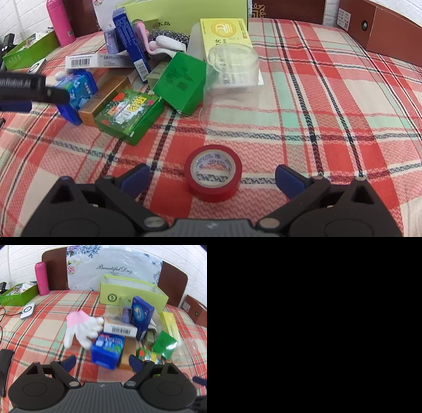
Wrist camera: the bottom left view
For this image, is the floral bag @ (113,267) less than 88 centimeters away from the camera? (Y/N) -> Y
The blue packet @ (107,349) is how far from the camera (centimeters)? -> Approx. 16.9 centimeters
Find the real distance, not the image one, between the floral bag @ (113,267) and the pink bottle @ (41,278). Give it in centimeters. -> Approx. 37.6 centimeters
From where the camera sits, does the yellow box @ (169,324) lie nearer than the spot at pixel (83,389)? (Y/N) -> N
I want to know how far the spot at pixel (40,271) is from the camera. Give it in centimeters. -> Approx. 34.1 centimeters
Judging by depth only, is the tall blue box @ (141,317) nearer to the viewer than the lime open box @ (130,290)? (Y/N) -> Y
